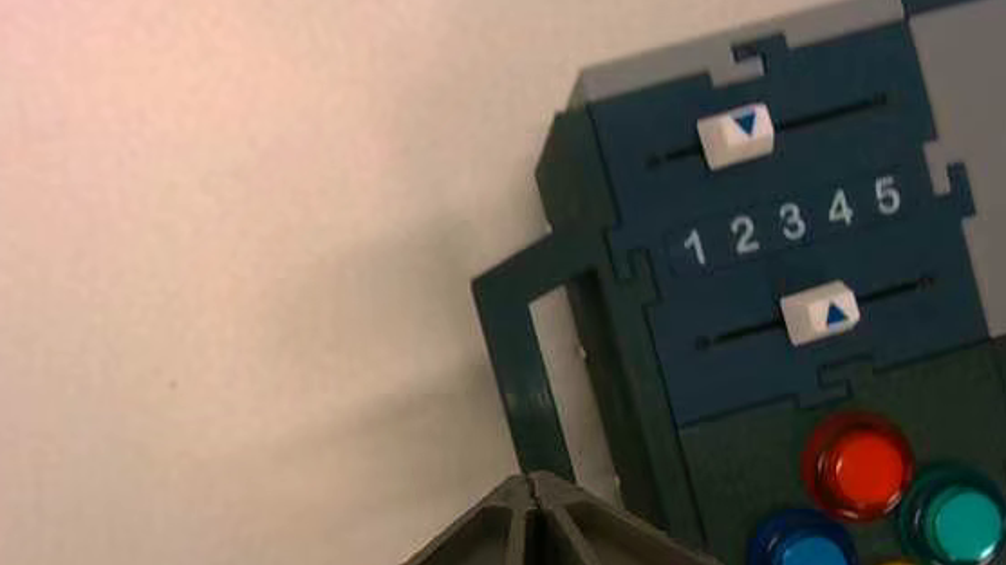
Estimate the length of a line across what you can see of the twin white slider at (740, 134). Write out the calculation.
True span ≈ 1.9 cm
Edges: (703, 146), (772, 124)
Span in the image = √((772 - 703)² + (146 - 124)²) = 72 px
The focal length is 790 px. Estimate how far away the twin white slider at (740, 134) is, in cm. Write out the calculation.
Distance from the camera = focal length · true span / span in the image = 790 · 1.9 / 72 = 20.8 cm
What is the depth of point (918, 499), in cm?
23.3
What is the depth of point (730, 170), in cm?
23.2
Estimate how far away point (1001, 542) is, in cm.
22.9
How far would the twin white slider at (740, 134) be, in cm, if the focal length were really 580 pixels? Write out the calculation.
Distance from the camera = focal length · true span / span in the image = 580 · 1.9 / 72 = 15.3 cm
